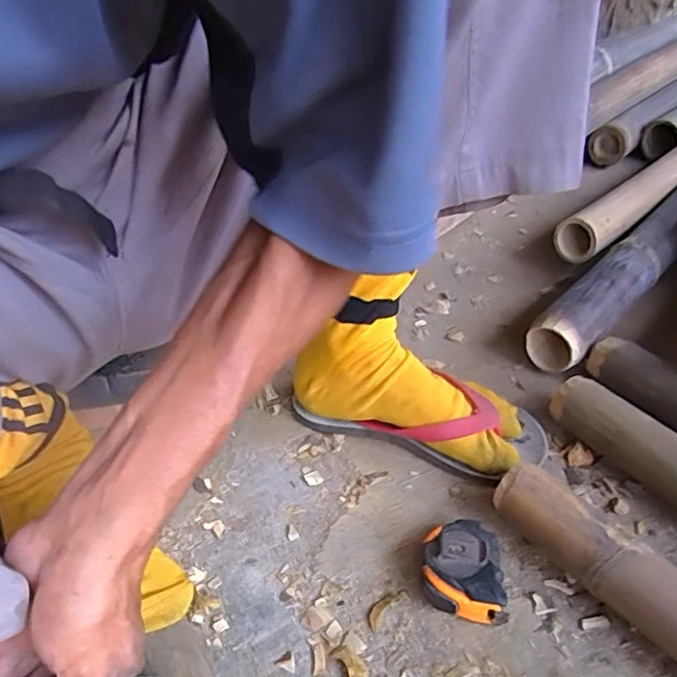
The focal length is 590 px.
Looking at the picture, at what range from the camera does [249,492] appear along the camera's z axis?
0.504 metres

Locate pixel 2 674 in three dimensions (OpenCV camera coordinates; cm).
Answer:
(-16.1, 16.2, 26.9)

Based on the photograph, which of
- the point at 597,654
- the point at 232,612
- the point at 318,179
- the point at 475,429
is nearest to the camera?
the point at 318,179

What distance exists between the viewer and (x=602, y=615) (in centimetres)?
37.9

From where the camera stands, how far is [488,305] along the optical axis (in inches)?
27.02

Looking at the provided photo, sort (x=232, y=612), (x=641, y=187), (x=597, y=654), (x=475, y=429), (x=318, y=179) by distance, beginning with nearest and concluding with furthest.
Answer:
(x=318, y=179) < (x=597, y=654) < (x=232, y=612) < (x=475, y=429) < (x=641, y=187)

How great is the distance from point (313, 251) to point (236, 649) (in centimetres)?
28.9

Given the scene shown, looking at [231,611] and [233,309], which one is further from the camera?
[231,611]

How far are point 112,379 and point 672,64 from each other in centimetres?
105.8

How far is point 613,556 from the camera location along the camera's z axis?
0.366 metres

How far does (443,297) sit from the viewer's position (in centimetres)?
70.3

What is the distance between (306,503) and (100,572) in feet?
0.858

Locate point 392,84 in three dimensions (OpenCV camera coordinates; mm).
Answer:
(21, -91, 232)

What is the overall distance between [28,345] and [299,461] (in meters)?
0.257

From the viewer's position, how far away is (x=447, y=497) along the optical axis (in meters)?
0.480

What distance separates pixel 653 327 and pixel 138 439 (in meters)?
0.626

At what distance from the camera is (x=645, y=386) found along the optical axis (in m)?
0.491

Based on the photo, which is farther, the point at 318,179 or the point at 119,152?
the point at 119,152

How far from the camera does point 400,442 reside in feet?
1.727

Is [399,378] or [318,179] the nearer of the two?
[318,179]

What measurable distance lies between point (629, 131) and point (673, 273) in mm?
319

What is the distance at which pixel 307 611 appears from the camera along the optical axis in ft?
1.349

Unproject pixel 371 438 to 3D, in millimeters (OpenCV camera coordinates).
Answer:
(32, 95, 535)
